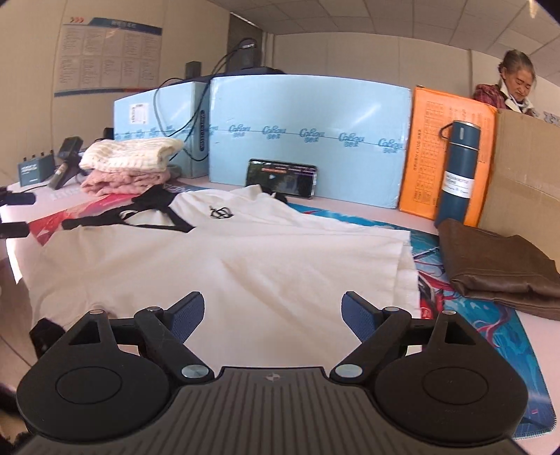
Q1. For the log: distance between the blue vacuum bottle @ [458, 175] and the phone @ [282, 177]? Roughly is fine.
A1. Approx. 38 cm

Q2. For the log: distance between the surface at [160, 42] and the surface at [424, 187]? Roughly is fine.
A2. Approx. 294 cm

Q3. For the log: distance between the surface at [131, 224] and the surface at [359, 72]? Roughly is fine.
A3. Approx. 425 cm

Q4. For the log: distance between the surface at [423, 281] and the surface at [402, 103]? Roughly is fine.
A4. Approx. 39 cm

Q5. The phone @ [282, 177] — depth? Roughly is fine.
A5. Approx. 58 cm

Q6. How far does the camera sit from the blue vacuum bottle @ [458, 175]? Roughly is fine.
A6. Approx. 39 cm

